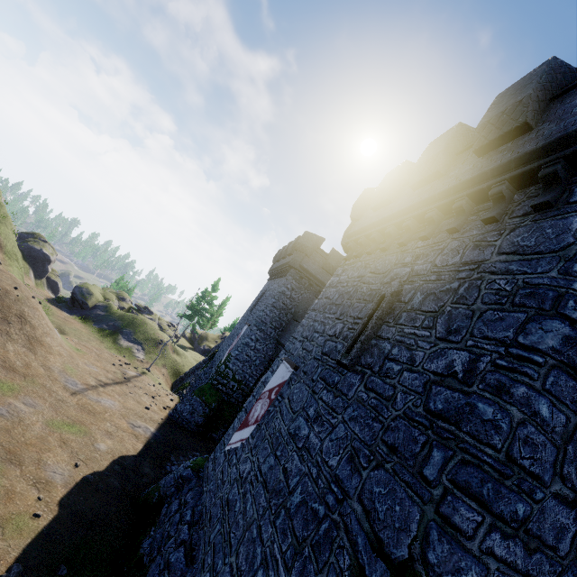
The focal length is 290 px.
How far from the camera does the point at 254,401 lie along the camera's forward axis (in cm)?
1148

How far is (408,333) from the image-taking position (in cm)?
616

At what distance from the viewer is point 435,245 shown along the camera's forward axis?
7.46m

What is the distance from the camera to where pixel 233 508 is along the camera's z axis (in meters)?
7.68

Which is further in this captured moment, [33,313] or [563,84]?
[33,313]

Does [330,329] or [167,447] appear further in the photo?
[167,447]

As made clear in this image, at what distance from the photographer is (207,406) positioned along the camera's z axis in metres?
20.8

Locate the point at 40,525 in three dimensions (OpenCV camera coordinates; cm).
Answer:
(-746, 711, 866)

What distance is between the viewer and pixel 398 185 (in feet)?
36.5

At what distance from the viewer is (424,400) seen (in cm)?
475

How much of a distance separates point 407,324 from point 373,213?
7.23 meters

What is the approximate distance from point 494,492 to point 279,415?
6261 millimetres

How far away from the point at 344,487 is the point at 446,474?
1951 mm

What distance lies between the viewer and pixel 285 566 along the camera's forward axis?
5.00 meters

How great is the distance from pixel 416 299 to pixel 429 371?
6.85 ft

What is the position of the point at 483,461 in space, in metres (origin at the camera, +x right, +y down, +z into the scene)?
(2.43, 2.15, 3.59)

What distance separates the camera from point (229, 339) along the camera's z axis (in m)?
28.9

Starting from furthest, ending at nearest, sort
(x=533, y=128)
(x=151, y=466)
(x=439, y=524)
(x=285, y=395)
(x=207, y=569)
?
(x=151, y=466) > (x=285, y=395) > (x=207, y=569) > (x=533, y=128) > (x=439, y=524)

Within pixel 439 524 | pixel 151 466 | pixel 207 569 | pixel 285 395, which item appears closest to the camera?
pixel 439 524

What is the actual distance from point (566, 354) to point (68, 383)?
20726mm

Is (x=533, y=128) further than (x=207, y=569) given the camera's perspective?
No

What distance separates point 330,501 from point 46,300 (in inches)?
1371

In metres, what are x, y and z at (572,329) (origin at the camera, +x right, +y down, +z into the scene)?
(3.81, 0.55, 3.87)
